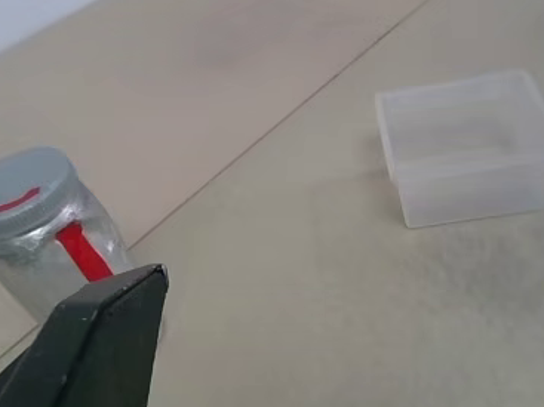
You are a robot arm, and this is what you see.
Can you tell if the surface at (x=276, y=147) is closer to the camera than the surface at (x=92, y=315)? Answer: no
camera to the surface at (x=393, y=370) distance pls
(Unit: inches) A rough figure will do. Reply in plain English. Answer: From the lens, the surface at (x=393, y=370) is about 10 inches away.
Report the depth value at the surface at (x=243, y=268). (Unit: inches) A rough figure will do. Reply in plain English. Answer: Relative to the camera, the surface at (x=243, y=268) sits at a depth of 12 inches.
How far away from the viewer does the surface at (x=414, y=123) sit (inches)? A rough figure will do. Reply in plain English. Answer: Along the camera's viewing axis, the surface at (x=414, y=123) is 14 inches out.
